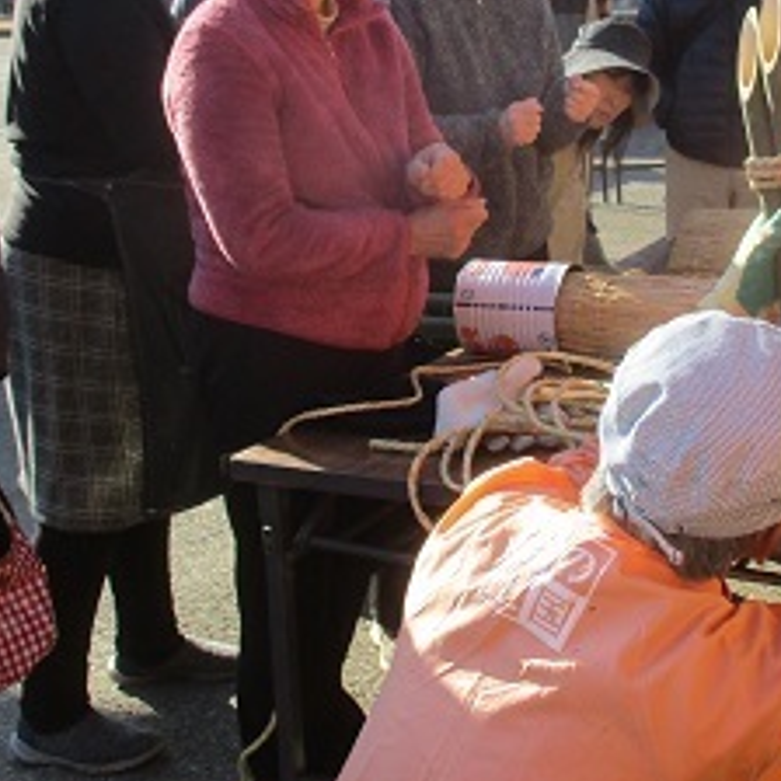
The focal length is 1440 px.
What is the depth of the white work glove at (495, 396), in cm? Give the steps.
Edges: (435, 418), (542, 372)
Actual size ≈ 18.1 cm
Apparent size = √((542 - 435)² + (418 - 372)²) = 116 px
Distance = focal length · actual size / apparent size = 1440 · 18.1 / 116 = 224.7 cm
